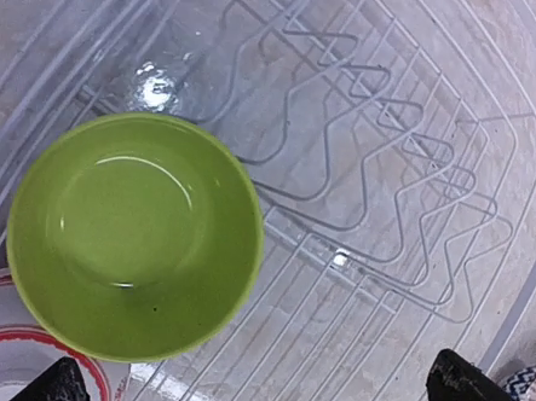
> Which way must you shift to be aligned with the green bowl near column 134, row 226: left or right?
left
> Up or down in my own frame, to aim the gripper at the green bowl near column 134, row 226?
down
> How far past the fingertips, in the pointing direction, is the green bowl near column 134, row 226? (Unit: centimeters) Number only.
10.9
